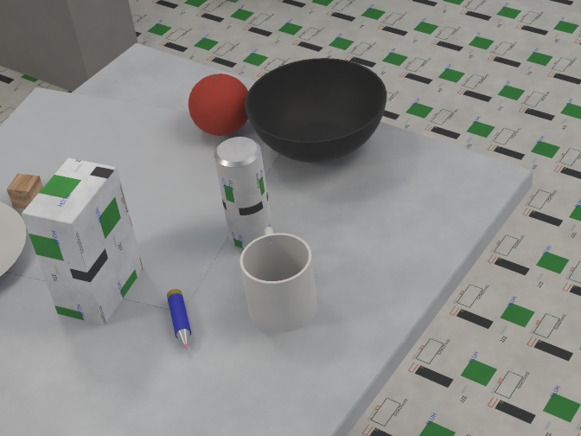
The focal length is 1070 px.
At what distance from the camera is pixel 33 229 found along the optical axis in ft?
3.71

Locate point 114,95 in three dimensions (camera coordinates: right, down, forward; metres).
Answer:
(-0.251, -0.175, 1.536)

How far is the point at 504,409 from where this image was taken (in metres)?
1.93

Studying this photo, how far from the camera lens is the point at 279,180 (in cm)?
136.0

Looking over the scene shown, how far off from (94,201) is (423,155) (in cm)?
45.0

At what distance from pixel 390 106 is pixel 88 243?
1606 millimetres

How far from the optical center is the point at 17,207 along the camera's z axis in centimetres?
136.8

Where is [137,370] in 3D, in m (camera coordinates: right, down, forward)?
(-0.163, 0.163, 1.148)

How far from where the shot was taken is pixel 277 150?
1337 millimetres

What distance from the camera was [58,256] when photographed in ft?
3.76

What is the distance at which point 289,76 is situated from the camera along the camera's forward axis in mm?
1433

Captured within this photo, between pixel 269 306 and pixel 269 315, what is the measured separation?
0.01 metres

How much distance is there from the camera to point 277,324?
1.16 metres

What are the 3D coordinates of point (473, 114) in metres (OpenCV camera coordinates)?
(0.445, -0.252, 2.588)

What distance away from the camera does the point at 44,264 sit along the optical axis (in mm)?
1165

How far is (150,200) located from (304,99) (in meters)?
0.26
